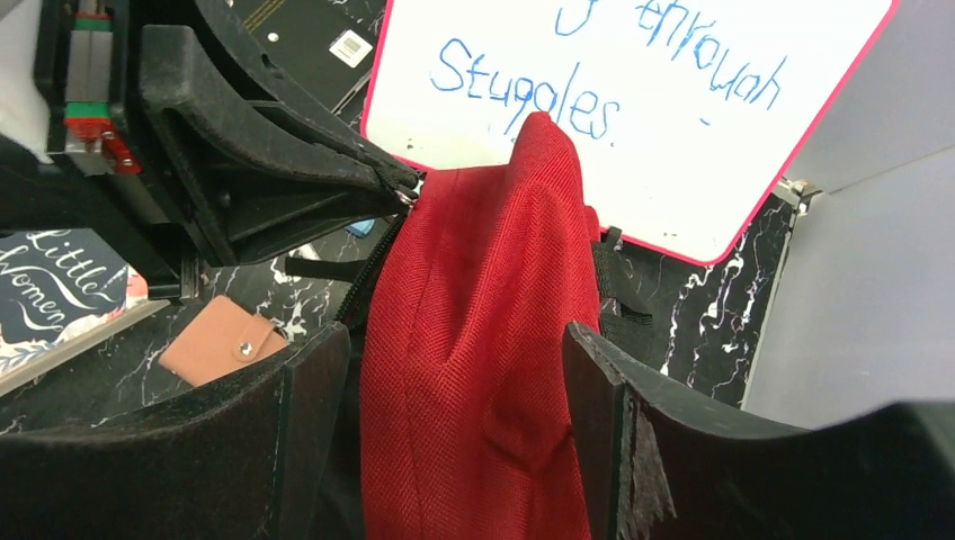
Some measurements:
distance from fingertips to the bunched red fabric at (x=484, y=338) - 1.1 cm
